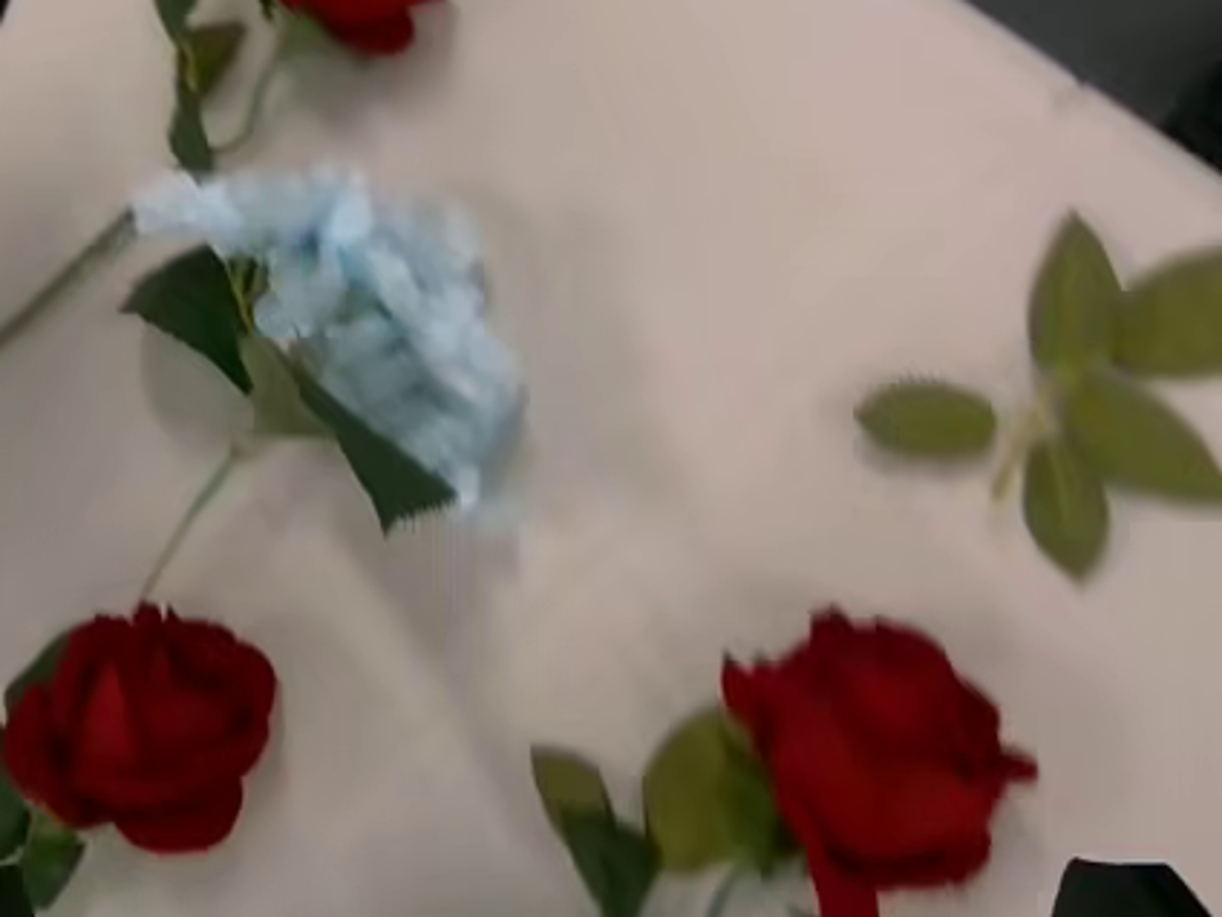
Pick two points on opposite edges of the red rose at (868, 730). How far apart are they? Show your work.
Physical size ~ 8.2 cm
Edges: (812, 624), (950, 884)
Size in pixels = sqrt((950 - 812)**2 + (884 - 624)**2) = 294 px
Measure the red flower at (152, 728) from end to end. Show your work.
Physical size ~ 8.6 cm
Edges: (26, 689), (257, 761)
Size in pixels = sqrt((257 - 26)**2 + (761 - 689)**2) = 242 px
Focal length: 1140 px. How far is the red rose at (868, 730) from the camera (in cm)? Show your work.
Depth = focal length * physical size / size in pixels = 1140 * 8.2 / 294 = 31.8 cm
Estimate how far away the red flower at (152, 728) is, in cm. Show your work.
Depth = focal length * physical size / size in pixels = 1140 * 8.6 / 242 = 40.5 cm
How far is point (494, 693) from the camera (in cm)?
41.4
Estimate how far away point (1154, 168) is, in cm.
40.0
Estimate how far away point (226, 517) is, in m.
0.468
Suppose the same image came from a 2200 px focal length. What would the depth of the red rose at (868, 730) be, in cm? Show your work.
Depth = focal length * physical size / size in pixels = 2200 * 8.2 / 294 = 61.4 cm
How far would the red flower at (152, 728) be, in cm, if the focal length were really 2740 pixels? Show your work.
Depth = focal length * physical size / size in pixels = 2740 * 8.6 / 242 = 97.4 cm
